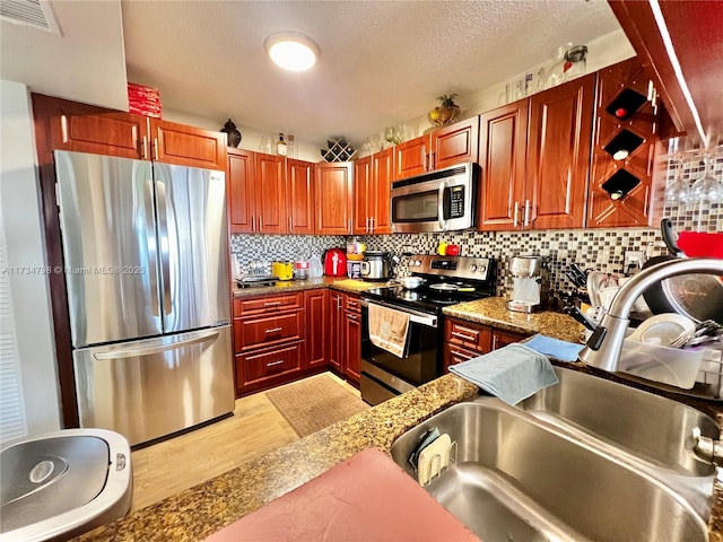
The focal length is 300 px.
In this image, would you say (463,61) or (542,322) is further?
(463,61)

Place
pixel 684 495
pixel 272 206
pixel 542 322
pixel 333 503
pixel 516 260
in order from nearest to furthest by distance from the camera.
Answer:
1. pixel 333 503
2. pixel 684 495
3. pixel 542 322
4. pixel 516 260
5. pixel 272 206

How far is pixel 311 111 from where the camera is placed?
104 inches

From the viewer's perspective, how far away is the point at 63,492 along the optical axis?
0.99m

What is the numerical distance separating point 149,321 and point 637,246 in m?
2.88

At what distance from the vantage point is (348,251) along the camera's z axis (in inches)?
128

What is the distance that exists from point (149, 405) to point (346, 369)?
1.48 meters

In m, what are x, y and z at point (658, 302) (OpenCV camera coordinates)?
(0.95, 0.10, 0.95)

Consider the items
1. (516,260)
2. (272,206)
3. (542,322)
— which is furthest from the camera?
(272,206)

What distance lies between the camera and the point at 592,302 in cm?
143

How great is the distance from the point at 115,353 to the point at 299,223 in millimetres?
1816

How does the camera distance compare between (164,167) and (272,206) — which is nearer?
(164,167)

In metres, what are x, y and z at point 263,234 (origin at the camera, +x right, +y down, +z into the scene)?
(-0.99, -0.37, 3.02)

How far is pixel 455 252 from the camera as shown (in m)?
2.45

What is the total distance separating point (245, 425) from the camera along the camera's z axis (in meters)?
2.18

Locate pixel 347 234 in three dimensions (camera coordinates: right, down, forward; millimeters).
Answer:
(-155, -402, 3252)

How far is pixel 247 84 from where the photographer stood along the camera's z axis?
2176 mm

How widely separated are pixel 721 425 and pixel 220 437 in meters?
2.39

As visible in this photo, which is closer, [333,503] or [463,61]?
[333,503]

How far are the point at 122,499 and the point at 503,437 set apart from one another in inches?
48.2

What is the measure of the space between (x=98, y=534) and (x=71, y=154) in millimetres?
2024

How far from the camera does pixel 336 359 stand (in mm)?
2865

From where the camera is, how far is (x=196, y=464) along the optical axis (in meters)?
1.80
